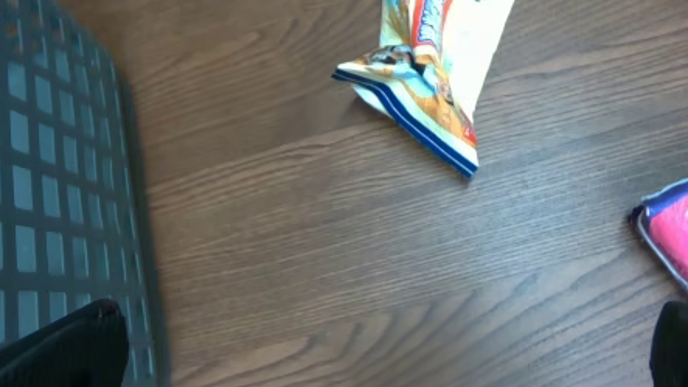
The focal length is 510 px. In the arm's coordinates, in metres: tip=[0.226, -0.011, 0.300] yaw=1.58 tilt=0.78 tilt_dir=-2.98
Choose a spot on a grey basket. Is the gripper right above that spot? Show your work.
Grey basket: pixel (17, 233)
Where the gripper would land: (440, 316)
Gap right in the image ≈ -0.222 m
Gap up in the image ≈ 0.042 m
Image right, in the arm's axes = (cos(yaw), sin(yaw)) = (cos(1.58), sin(1.58)) = (-0.009, 1.000)
Image up, in the arm's axes = (-sin(yaw), cos(yaw)) = (-1.000, -0.009)
Move = gap right × image right + gap up × image up = -0.222 × (-0.009, 1.000) + 0.042 × (-1.000, -0.009) = (-0.040, -0.222) m
Target = tip + move = (0.226, -0.011) + (-0.040, -0.222) = (0.186, -0.233) m
Distance to move = √((-0.040)² + (-0.222)²) = 0.226 m
Lined up (within 0.02 m)? 0.226 ≥ 0.02, so no
